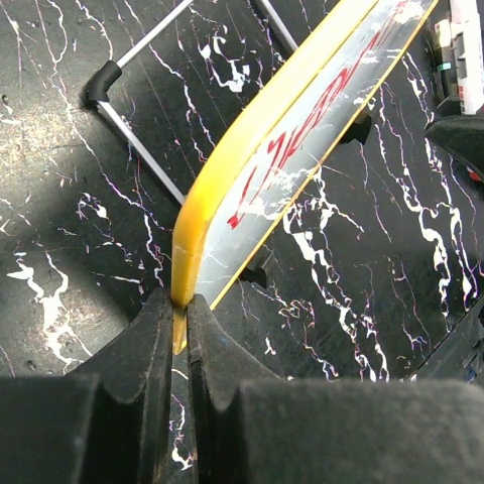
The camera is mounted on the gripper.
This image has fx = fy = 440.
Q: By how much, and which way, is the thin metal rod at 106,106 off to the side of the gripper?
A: left 0.045 m
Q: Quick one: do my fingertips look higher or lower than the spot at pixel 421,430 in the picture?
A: higher
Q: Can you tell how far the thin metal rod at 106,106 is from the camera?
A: around 0.257 m
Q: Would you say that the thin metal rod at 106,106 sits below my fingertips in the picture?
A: no
